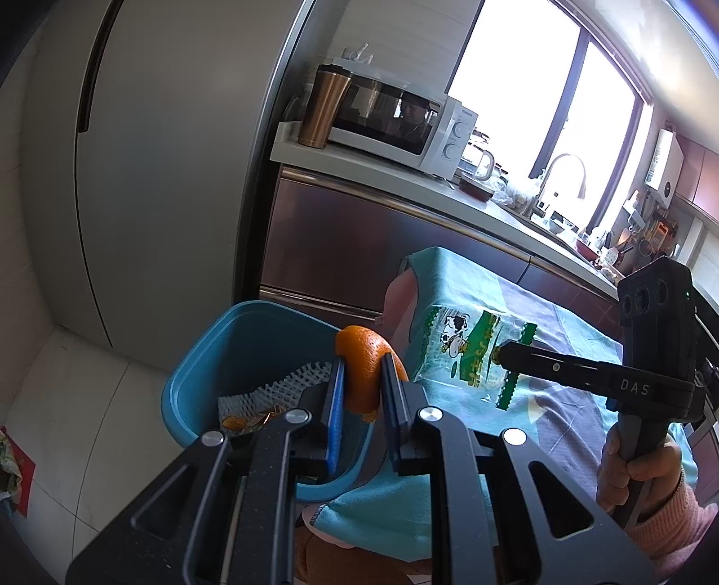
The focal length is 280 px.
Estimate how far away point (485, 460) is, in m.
0.07
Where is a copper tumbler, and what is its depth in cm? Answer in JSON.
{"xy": [324, 108], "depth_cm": 50.5}
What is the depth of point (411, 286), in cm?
52.8
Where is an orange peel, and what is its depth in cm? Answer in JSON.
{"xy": [363, 360], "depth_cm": 11.5}
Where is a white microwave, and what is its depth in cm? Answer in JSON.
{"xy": [400, 126], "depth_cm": 64.8}
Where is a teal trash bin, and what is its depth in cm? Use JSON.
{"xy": [252, 333], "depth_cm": 31.6}
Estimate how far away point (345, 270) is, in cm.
68.2
